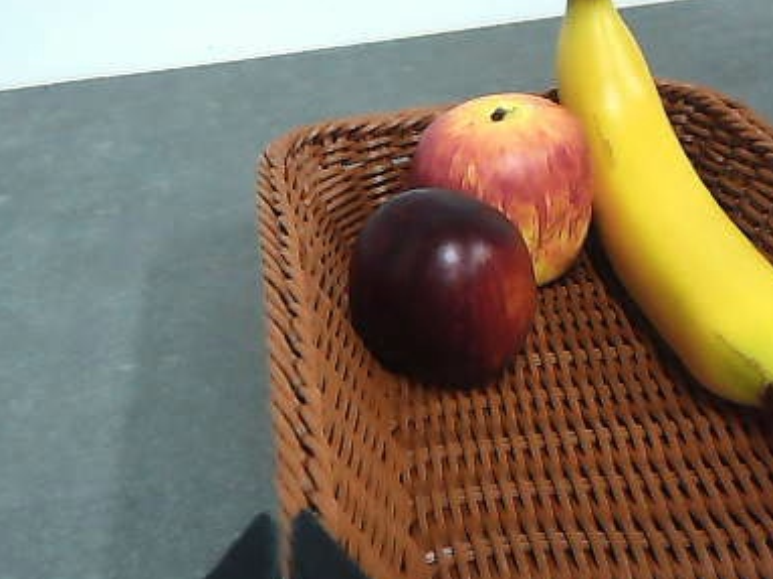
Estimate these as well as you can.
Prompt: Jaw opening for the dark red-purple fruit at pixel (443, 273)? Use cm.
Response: Best guess: 6.2 centimetres.

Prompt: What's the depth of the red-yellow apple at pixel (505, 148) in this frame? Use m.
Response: Looks like 0.331 metres.

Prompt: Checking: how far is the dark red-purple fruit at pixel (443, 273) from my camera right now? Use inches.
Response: The camera is 11.6 inches from the dark red-purple fruit at pixel (443, 273).

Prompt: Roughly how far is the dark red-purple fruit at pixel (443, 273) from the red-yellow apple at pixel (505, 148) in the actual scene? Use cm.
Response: 6.7 centimetres

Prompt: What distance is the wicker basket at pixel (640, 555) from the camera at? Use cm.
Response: The camera is 25.2 centimetres from the wicker basket at pixel (640, 555).

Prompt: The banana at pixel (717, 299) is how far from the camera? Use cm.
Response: Its depth is about 28.7 centimetres.

